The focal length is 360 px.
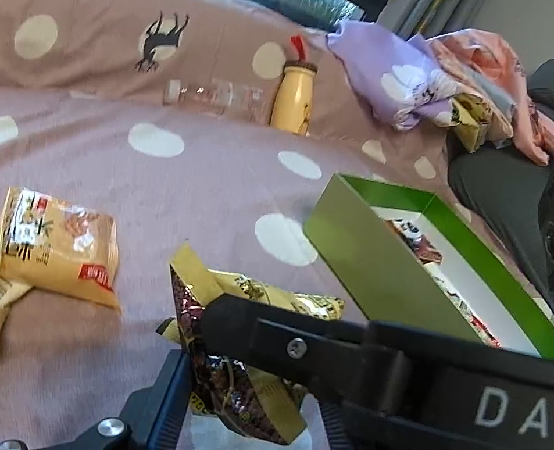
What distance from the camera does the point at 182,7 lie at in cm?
49.3

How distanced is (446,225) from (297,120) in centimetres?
31.8

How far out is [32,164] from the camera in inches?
10.35

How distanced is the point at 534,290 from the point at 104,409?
2.928 feet

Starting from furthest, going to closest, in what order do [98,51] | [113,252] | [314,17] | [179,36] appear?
1. [314,17]
2. [179,36]
3. [98,51]
4. [113,252]

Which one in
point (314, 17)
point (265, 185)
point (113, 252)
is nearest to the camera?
point (113, 252)

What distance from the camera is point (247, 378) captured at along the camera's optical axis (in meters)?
0.103

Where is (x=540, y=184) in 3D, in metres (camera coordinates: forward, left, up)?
(0.766, -0.706, 0.135)

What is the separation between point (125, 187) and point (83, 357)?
17.3 cm

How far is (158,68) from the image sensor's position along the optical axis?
0.513 metres

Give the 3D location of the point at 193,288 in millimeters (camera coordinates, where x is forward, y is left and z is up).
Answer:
(113, 27, -20)

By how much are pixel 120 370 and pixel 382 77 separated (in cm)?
69.2

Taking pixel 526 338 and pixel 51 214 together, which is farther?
pixel 526 338

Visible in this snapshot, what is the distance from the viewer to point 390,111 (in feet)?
2.202

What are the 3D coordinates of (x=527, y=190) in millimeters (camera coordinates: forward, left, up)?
(779, -666, 113)

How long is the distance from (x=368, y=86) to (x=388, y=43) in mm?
209

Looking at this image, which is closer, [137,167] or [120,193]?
[120,193]

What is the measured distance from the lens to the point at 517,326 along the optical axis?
34.4 cm

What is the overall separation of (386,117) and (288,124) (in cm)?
22.6

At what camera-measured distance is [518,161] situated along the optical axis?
32.32 inches

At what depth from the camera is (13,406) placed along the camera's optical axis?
0.395ft

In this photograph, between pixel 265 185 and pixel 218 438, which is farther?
pixel 265 185

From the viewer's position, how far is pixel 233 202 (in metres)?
0.352
